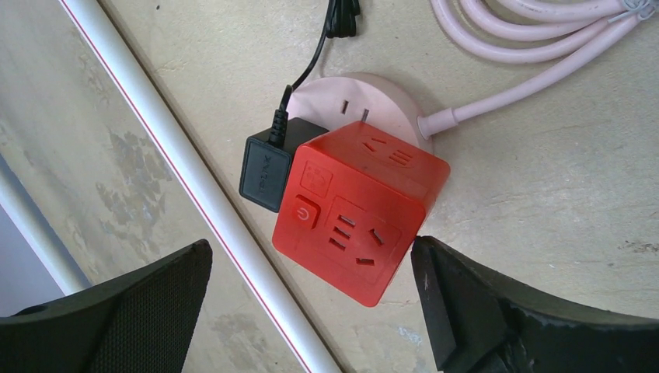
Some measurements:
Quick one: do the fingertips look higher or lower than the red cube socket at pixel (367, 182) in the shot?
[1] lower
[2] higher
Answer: 1
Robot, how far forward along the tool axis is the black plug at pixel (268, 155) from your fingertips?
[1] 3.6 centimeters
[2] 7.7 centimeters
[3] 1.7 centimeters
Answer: 1
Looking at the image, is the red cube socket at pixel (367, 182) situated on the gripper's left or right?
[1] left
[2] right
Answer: 2
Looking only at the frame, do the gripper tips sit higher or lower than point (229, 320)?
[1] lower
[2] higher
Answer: 2
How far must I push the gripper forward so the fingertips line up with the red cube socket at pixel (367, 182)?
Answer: 0.7 centimeters.
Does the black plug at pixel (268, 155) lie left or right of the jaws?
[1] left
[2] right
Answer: 1
